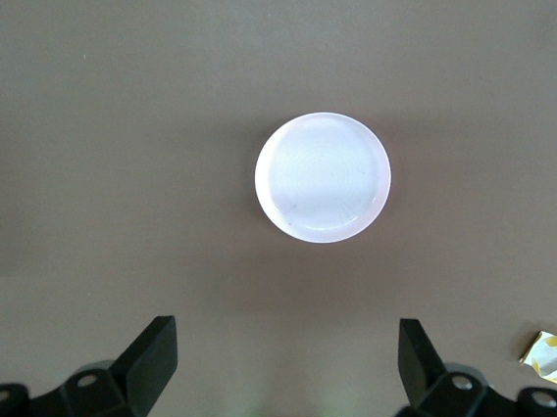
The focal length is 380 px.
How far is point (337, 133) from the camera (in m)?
0.51
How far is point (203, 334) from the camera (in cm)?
60.6
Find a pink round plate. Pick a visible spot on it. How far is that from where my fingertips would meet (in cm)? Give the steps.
Where the fingertips would meet: at (291, 327), depth: about 16.4 cm
Pink round plate: at (322, 177), depth: about 53.2 cm
Ahead = object depth - fingertip depth = 53.2 - 16.4 = 36.8 cm
Right of the fingertips: about 1.9 cm
Down from the fingertips: about -7.6 cm
Total distance = sqrt(ahead^2 + right^2 + down^2) = sqrt(36.8^2 + 1.9^2 + (-7.6)^2) = 37.6 cm
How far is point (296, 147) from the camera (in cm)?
51.8
